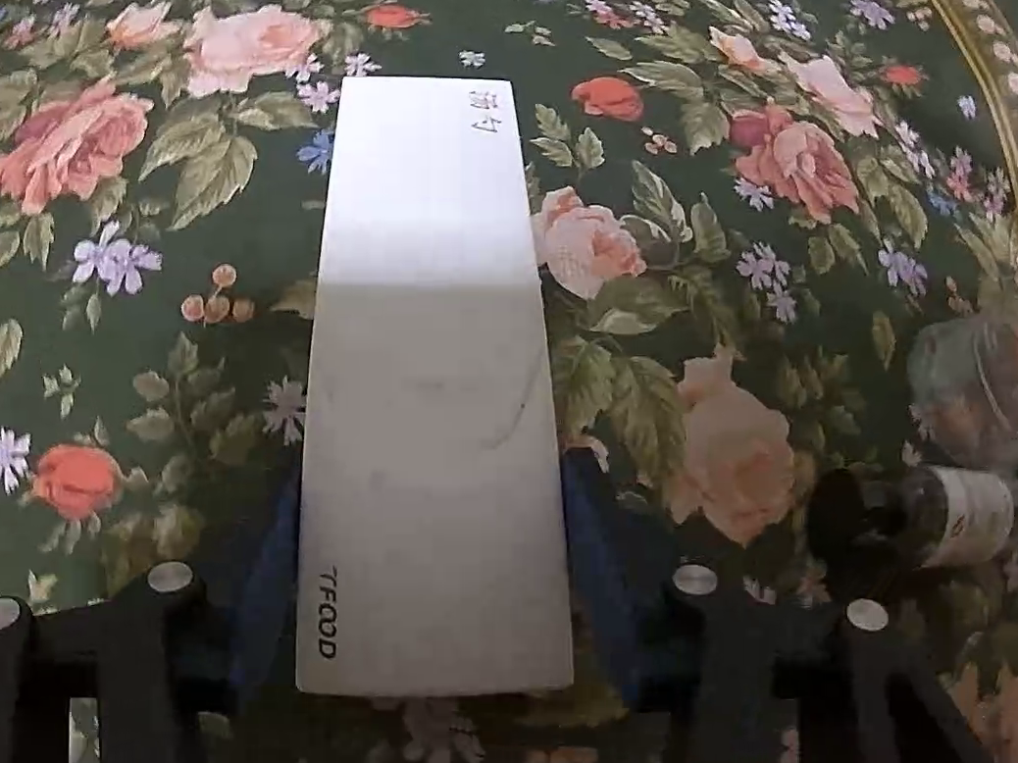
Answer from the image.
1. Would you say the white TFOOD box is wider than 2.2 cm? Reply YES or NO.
YES
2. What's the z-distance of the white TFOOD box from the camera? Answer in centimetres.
11.4
